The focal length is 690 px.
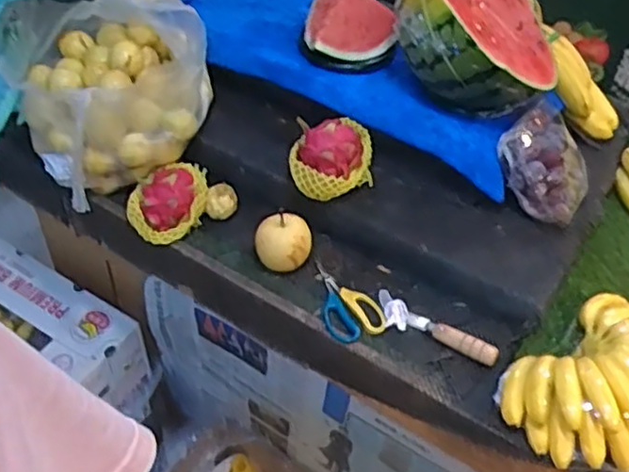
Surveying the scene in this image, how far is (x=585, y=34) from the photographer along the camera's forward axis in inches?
86.48

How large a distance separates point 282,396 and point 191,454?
34.3 centimetres

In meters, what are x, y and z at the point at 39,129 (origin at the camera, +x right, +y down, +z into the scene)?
(-0.419, -0.162, 1.050)

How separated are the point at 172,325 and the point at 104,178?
0.444 metres

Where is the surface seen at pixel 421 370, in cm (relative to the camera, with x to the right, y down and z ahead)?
(13.8, 17.4, 89.1)

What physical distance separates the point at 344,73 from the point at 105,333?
2.384 ft

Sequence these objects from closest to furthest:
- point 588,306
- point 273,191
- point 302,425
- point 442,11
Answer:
point 442,11 → point 588,306 → point 273,191 → point 302,425

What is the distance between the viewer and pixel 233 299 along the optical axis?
99.5 centimetres

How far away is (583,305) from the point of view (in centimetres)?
94.7

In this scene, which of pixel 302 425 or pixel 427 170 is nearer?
pixel 427 170

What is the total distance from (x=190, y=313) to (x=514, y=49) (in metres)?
0.770

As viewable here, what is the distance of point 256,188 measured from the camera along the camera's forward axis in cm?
105.1

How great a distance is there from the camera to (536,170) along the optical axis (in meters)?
0.940

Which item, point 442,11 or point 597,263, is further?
point 597,263

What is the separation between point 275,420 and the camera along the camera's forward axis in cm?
147.2

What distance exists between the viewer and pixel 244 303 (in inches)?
38.76

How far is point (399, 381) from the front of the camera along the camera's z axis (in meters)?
0.889

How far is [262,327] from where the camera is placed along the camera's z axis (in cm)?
101.0

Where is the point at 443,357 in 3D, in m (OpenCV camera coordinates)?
(0.167, 0.158, 0.900)

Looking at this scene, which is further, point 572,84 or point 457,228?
point 572,84

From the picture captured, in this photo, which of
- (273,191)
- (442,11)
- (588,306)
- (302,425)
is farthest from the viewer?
(302,425)

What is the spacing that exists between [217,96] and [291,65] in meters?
0.138

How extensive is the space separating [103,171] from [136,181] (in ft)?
0.169
